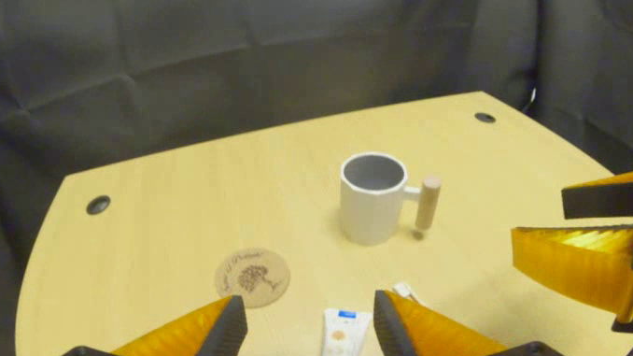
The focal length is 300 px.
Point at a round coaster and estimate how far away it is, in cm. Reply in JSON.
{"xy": [253, 272], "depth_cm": 31.8}
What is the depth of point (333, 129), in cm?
64.2
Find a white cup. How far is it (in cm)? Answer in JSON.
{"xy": [373, 192], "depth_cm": 30.7}
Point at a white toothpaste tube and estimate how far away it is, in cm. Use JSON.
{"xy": [344, 333], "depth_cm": 24.9}
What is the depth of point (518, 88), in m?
0.910
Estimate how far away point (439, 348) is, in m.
0.079
